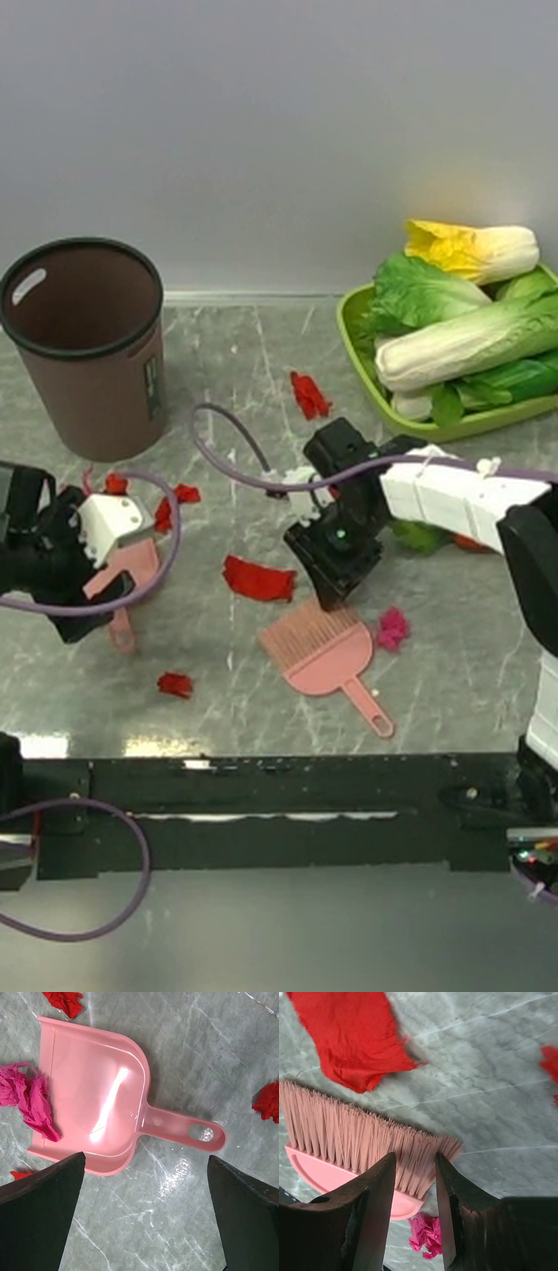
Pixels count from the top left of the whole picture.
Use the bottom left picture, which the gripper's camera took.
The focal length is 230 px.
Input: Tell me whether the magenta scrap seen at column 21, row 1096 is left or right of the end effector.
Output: left
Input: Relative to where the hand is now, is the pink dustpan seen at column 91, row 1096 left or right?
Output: left
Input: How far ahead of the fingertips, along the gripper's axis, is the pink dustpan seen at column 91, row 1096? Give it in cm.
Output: 10.3
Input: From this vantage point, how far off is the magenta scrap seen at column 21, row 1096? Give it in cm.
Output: 22.6
